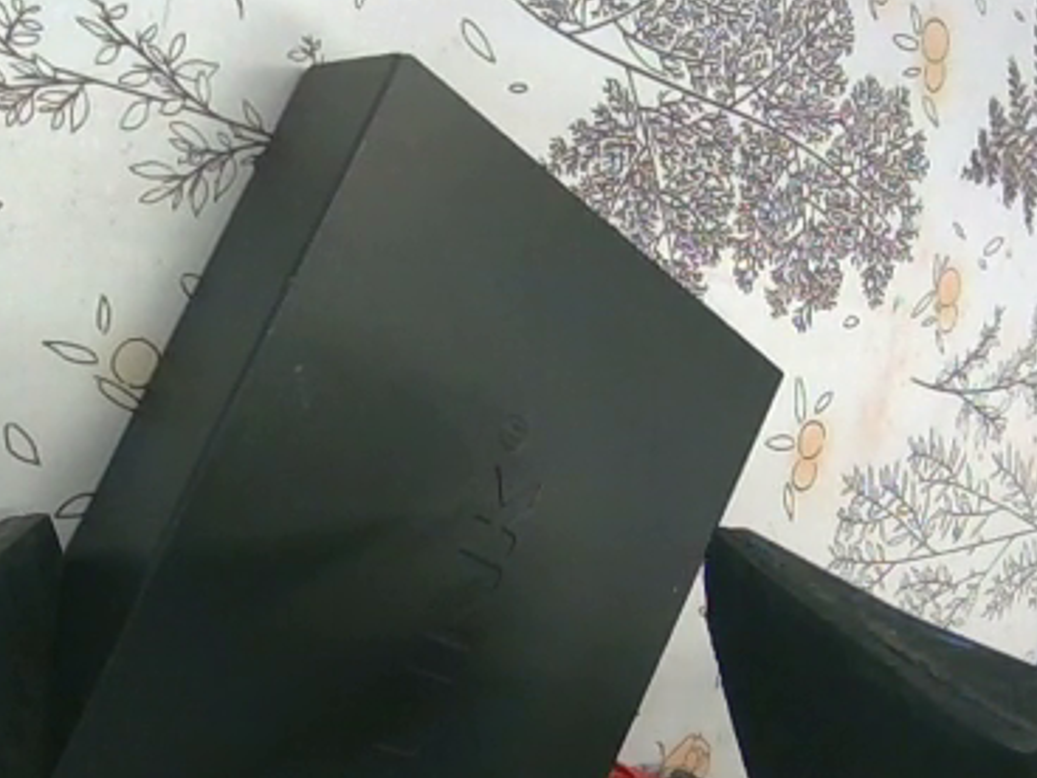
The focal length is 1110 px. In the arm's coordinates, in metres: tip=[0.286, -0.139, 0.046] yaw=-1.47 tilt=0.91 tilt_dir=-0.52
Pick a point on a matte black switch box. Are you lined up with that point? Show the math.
Matte black switch box: at (384, 562)
Where the gripper would land if it went straight down: (368, 545)
Offset right in the image ≈ 0.003 m
Offset up in the image ≈ -0.003 m
Image right, in the arm's axes = (cos(yaw), sin(yaw)) = (cos(-1.47), sin(-1.47)) = (0.101, -0.995)
Image up, in the arm's axes = (-sin(yaw), cos(yaw)) = (0.995, 0.101)
Move = offset right · image right + offset up · image up = 0.003 · (0.101, -0.995) + (-0.003) · (0.995, 0.101) = (-0.003, -0.003) m
New position = tip + move = (0.286, -0.139) + (-0.003, -0.003) = (0.283, -0.142) m
Length of the move = √((-0.003)² + (-0.003)²) = 0.004 m
Lined up (within 0.02 m)? 0.004 < 0.02, so yes
